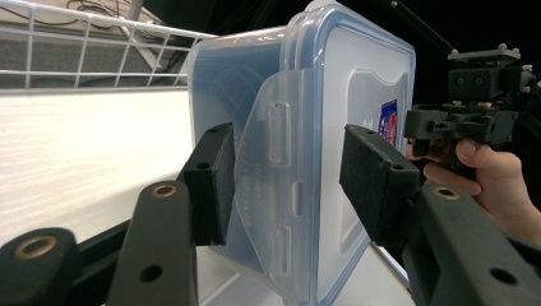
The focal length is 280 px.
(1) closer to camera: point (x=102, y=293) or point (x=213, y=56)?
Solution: Point (x=102, y=293), by the look of it.
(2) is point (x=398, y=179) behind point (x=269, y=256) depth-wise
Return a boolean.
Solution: False
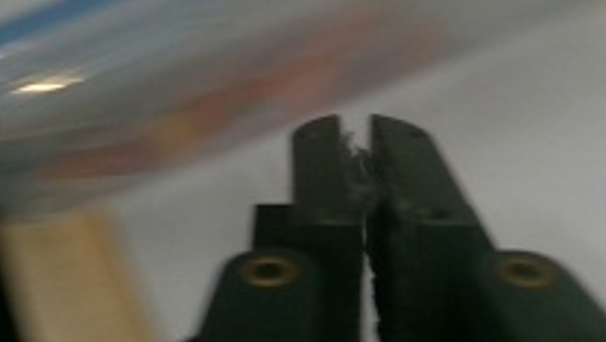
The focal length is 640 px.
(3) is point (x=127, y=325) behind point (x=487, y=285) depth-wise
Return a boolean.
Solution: True
